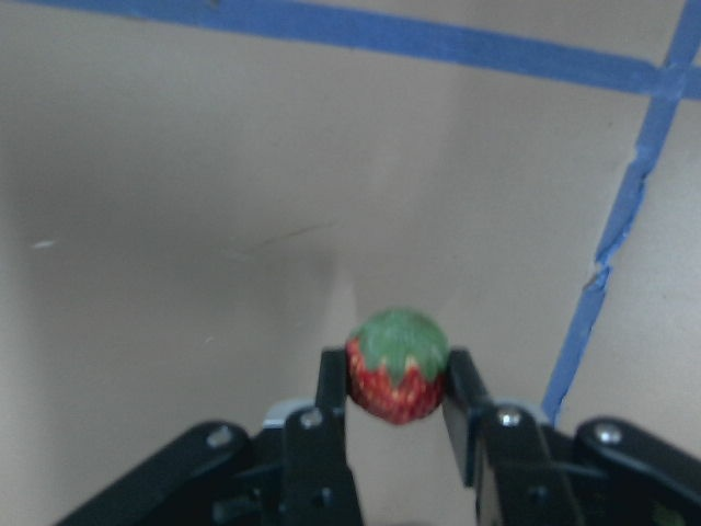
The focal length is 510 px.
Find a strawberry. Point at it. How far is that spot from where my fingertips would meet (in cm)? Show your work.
Where the fingertips would meet: pixel (396, 385), depth ≈ 15.9 cm
Strawberry: pixel (397, 365), depth ≈ 13.9 cm
Ahead = object depth − fingertip depth = 13.9 − 15.9 = -2.0 cm
Right of the fingertips ≈ -0.1 cm
Down from the fingertips ≈ -1.0 cm
Total distance = √(ahead² + right² + down²) = √((-2.0)² + (-0.1)² + (-1.0)²) = 2.2 cm
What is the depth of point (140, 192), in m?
0.155
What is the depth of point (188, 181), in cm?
15.5
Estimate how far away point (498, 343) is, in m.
0.191
